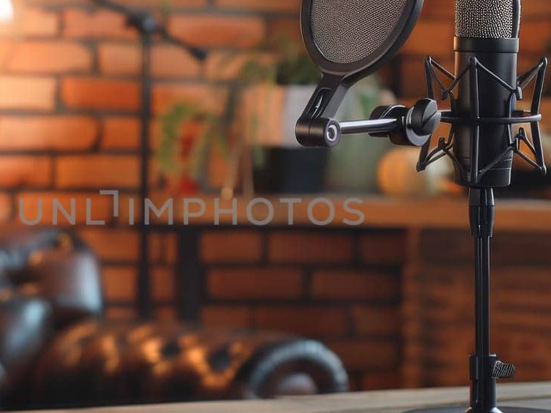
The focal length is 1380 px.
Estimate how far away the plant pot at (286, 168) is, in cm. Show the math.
Edge pixels: (253, 170), (327, 170)
Actual size ≈ 15.3 cm
Apparent size = 327 − 253 = 74 px
Distance from the camera = focal length × actual size / apparent size = 1380 × 15.3 / 74 = 285.3 cm
